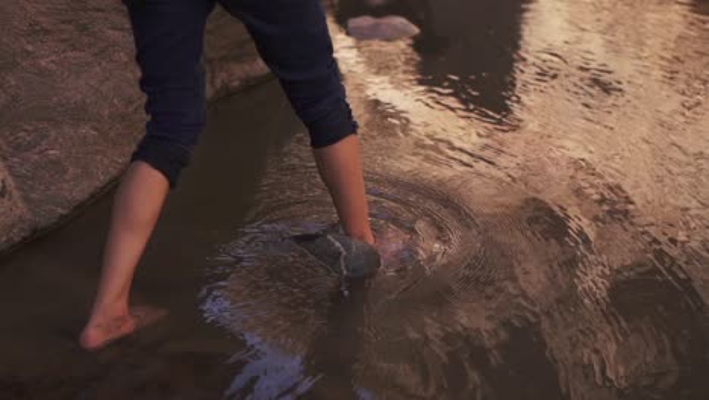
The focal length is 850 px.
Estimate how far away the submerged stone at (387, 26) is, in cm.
421.1
